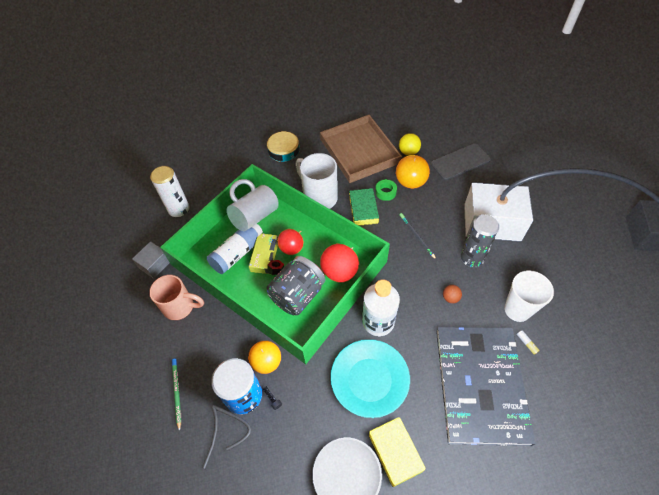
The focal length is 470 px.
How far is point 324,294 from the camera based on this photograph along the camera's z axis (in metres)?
1.029

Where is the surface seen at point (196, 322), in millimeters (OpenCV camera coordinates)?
(-285, 162, 1003)

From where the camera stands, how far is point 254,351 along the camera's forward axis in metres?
0.906

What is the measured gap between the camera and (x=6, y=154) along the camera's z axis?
4.252 feet

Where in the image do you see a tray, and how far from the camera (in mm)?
(360,148), 1265 mm

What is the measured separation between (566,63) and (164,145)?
1.230m

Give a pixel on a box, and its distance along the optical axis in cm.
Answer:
[263,252], 106.4 cm

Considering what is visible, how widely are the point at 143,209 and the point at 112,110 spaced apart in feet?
1.349

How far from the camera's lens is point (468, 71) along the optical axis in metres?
1.434

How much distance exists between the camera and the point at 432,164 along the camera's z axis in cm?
122.1

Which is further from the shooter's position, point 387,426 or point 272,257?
point 272,257

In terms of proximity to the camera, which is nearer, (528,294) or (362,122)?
(528,294)

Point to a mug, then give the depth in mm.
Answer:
(250,205), 1017 mm

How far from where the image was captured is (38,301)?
1043 millimetres

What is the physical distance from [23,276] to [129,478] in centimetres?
54.6

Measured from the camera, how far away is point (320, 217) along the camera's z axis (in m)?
1.112

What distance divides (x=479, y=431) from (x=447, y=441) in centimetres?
6.1

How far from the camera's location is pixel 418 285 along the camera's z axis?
1.038 m

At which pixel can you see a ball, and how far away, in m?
(452, 294), 0.982 m

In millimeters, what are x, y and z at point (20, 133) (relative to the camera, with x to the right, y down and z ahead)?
(-887, -327, 1341)

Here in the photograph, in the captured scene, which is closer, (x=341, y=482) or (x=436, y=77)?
(x=341, y=482)
